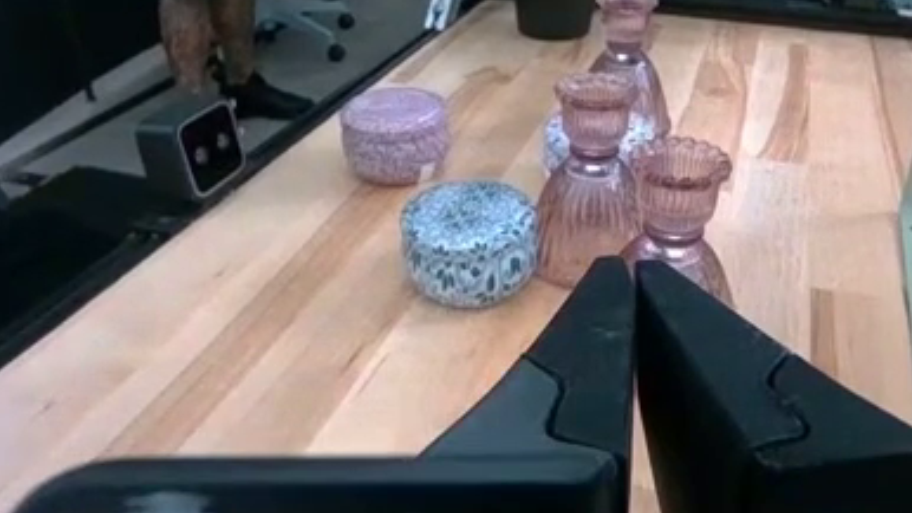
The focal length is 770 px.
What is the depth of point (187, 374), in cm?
31.5
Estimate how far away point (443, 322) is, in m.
0.347
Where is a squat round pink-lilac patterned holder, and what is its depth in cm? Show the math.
Position in the image: (395, 121)
Endpoints: (343, 137), (450, 137)
Size in the image = 450 − 343 = 107 px
Actual size ≈ 6.0 cm
Distance = focal length × actual size ÷ size in the image = 770 × 6.0 ÷ 107 = 43.2 cm
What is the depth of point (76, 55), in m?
2.683
